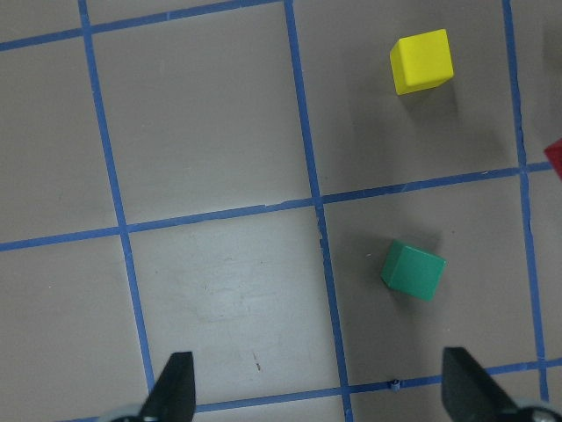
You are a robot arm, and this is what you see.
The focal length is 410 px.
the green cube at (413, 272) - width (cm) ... 6
